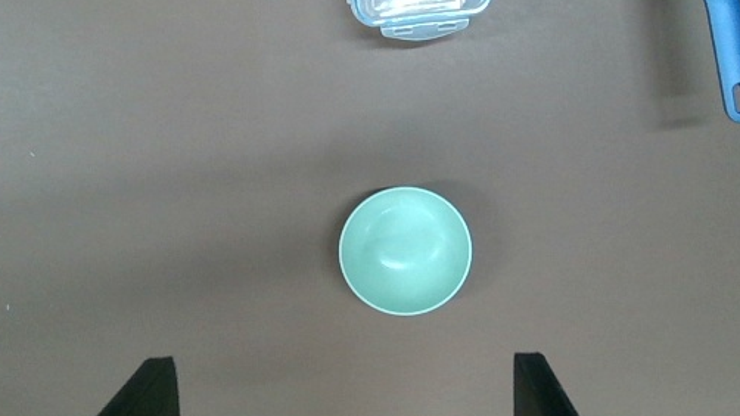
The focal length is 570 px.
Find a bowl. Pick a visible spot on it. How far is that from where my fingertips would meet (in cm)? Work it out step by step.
Where the fingertips would meet: at (346, 365), depth ~ 16.4 cm
Bowl: at (404, 247), depth ~ 61.8 cm
Forward = object depth - fingertip depth = 61.8 - 16.4 = 45.4 cm
Right of the fingertips ~ 3.3 cm
Down from the fingertips ~ 3.7 cm
Straight-line distance = sqrt(forward**2 + right**2 + down**2) = sqrt(45.4**2 + 3.3**2 + 3.7**2) = 45.7 cm
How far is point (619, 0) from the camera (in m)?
0.587
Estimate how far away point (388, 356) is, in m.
0.643
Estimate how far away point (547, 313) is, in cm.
63.2
